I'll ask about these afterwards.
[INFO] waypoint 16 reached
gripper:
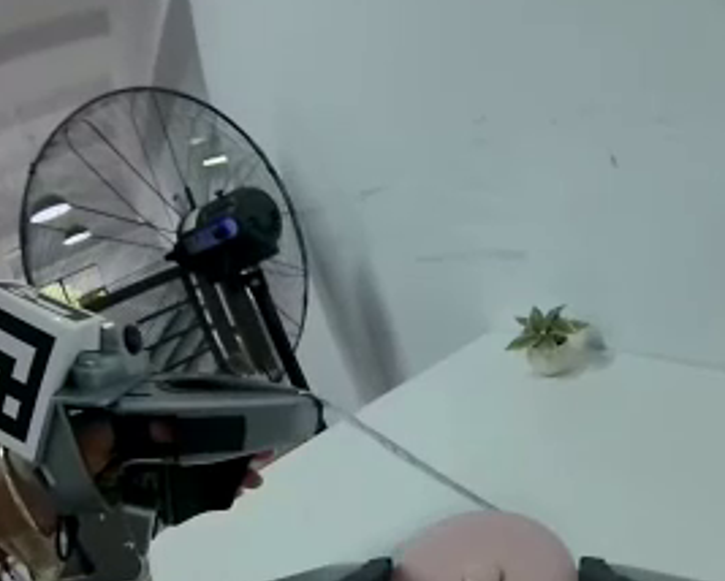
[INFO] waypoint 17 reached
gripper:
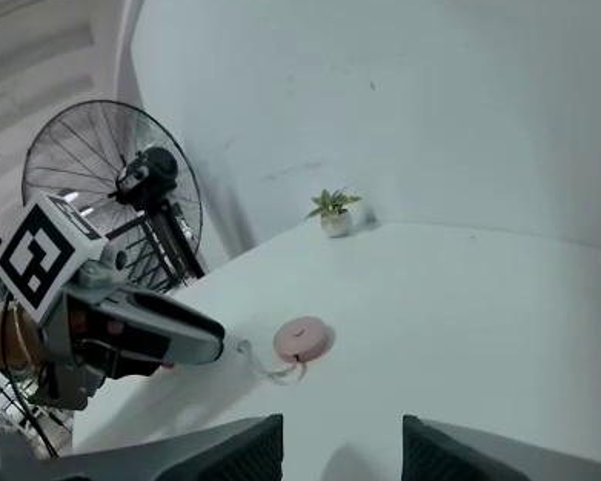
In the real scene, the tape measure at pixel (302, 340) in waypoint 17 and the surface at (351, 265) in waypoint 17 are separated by 16 cm, point to point.
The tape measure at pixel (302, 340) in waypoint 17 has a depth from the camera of 19 cm.
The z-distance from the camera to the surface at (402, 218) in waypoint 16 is 80 cm.
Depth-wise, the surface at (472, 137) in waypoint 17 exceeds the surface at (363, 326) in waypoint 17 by 9 cm.
